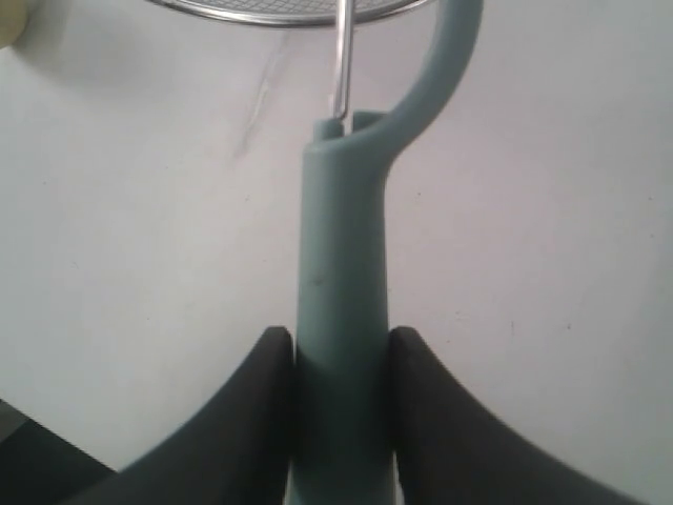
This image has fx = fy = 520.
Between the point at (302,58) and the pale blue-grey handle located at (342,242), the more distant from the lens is the point at (302,58).
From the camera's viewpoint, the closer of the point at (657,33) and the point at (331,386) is the point at (331,386).
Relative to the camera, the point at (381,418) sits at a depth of 10.8 centimetres.
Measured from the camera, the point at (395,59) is 28.1 centimetres away.
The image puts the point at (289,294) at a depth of 29.4 centimetres.
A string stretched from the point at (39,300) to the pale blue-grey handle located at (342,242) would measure 30.9 centimetres.
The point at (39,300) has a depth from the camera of 34.2 centimetres.
